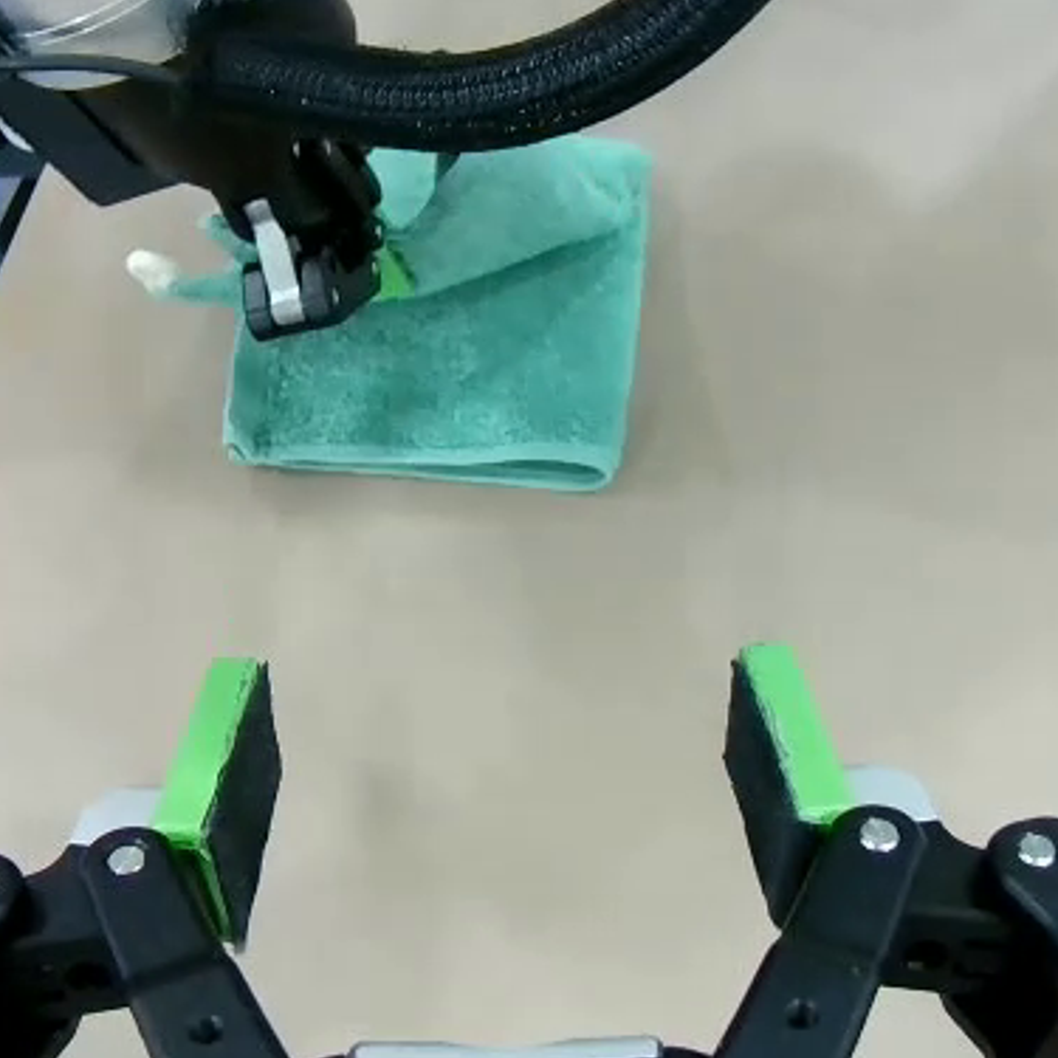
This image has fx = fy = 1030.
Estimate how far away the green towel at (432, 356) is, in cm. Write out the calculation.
Real size ≈ 12.8 cm
Edges: (423, 476), (447, 172)
Size in pixels = √((447 − 423)² + (476 − 172)²) = 305 px
Distance from the camera = focal length × real size ÷ size in pixels = 1030 × 12.8 ÷ 305 = 43.2 cm
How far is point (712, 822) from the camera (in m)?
0.337
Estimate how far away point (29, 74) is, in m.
0.209
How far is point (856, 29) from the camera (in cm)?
52.7
